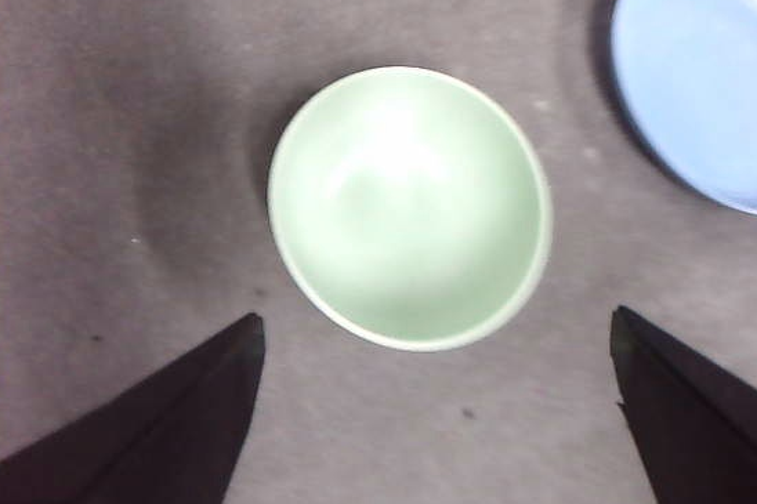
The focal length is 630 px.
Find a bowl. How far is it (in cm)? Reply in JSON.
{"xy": [408, 206], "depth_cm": 34.4}
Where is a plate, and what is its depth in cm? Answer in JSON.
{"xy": [734, 78], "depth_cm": 45.0}
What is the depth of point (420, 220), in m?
0.343
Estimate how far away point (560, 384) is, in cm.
35.1
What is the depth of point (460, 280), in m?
0.323
